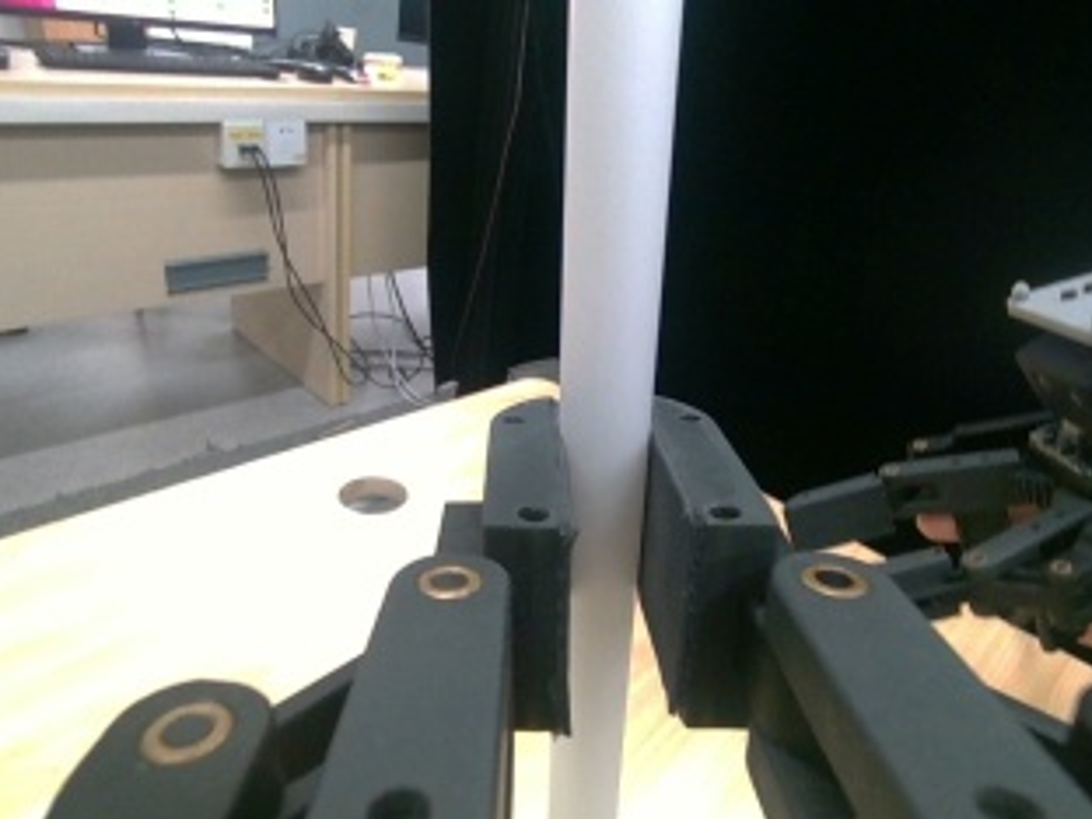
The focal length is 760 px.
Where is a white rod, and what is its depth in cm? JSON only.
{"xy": [593, 274], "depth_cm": 9.1}
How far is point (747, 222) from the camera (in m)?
1.31
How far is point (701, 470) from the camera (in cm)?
9.0
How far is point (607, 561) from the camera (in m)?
0.11
